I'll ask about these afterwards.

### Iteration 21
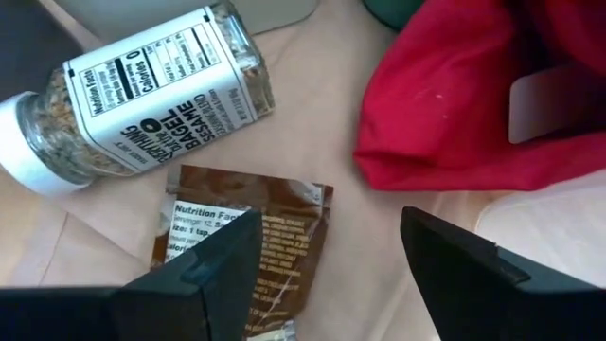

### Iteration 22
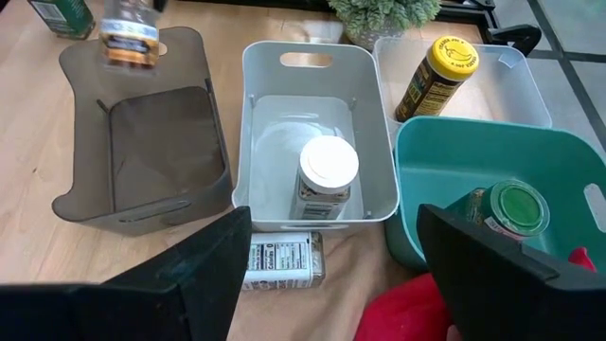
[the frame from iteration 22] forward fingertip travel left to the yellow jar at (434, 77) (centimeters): 23
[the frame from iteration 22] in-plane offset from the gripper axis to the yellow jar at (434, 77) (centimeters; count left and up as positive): [-12, 4]
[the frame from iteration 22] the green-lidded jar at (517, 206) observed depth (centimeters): 23
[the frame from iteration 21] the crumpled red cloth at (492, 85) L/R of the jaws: right
